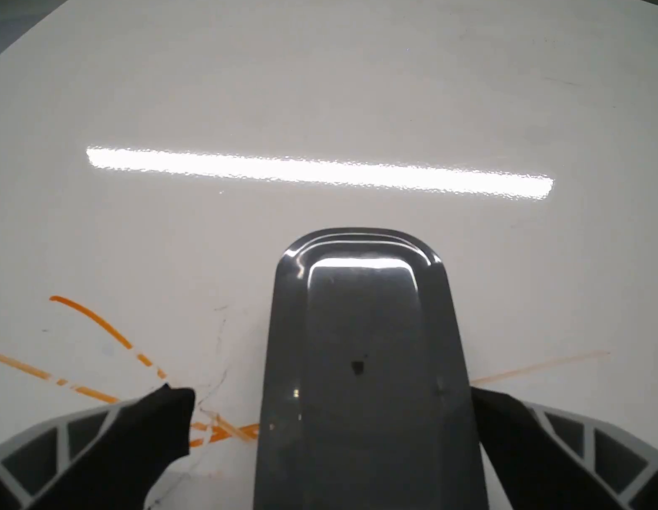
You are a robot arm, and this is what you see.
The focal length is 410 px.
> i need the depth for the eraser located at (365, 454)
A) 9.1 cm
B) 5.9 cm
A
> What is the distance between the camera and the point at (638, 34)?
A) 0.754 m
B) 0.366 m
B
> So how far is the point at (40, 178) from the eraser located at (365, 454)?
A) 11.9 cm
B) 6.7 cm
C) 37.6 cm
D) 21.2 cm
D
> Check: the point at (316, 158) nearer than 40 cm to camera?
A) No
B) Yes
B
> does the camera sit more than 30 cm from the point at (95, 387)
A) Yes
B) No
B
